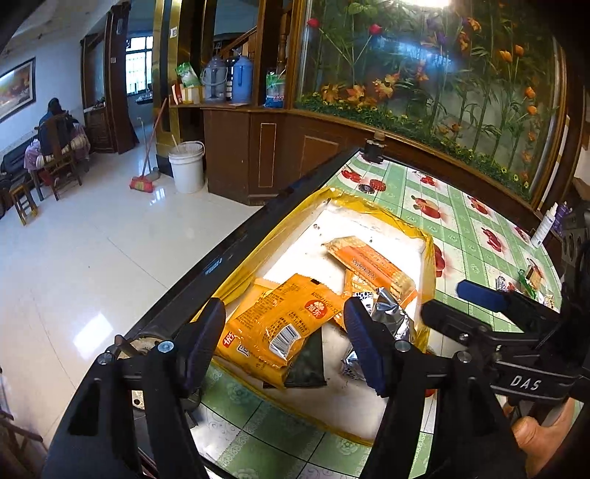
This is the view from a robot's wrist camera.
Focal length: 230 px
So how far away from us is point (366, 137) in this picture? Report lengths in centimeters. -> 117.7 centimetres
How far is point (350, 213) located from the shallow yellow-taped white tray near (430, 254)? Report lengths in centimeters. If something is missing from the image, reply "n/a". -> 14.0 centimetres
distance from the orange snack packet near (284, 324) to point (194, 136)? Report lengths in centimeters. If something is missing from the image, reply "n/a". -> 210.0 centimetres
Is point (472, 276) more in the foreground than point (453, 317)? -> no
